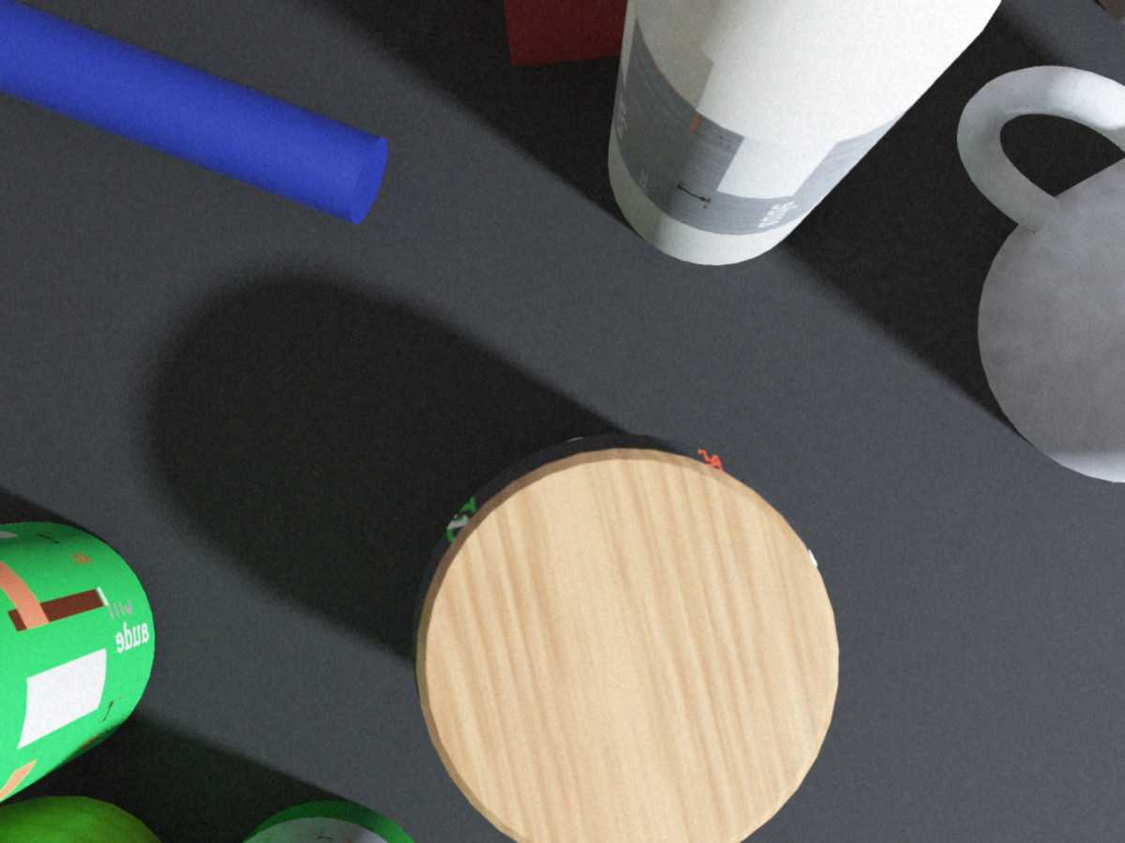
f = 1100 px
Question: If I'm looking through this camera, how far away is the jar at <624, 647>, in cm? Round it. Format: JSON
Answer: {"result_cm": 20}

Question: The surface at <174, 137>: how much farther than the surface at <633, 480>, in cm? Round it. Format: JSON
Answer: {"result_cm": 9}

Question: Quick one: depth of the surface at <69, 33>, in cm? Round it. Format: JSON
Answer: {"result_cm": 29}

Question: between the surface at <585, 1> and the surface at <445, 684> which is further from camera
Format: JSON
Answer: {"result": "surface at <585, 1>"}

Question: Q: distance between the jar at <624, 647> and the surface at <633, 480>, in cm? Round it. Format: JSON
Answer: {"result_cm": 3}

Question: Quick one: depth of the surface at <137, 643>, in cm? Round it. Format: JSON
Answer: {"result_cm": 29}

